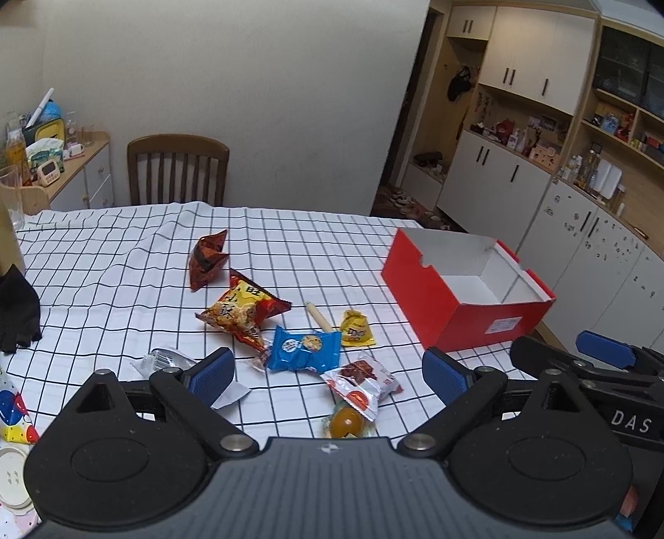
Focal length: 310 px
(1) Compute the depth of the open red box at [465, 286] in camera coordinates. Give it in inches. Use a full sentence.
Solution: The distance between the lens and the open red box at [465, 286] is 25.2 inches.
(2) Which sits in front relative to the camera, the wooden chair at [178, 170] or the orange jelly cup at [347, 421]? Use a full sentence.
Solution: Depth-wise, of the wooden chair at [178, 170] and the orange jelly cup at [347, 421], the nearer is the orange jelly cup.
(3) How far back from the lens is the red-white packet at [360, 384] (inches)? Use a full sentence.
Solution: Measured from the camera, the red-white packet at [360, 384] is 13.3 inches away.
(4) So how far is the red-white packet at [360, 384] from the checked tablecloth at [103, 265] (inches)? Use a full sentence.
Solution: The 3D distance between the red-white packet at [360, 384] and the checked tablecloth at [103, 265] comes to 18.2 inches.
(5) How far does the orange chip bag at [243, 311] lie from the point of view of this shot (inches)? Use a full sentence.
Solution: As far as I can tell, the orange chip bag at [243, 311] is 14.5 inches from the camera.
